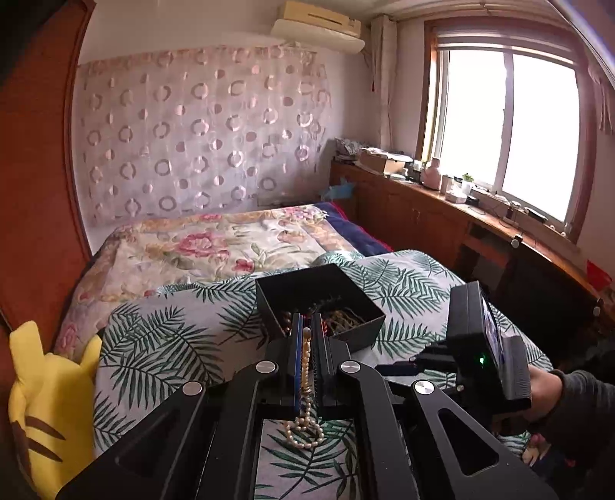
Of the pair the surface at (447, 205) and the surface at (363, 164), the one farther out is the surface at (363, 164).
Measured from the camera, the surface at (363, 103) is two hundred one centimetres away.
The surface at (180, 127) appears at a camera distance of one hundred forty-seven centimetres.
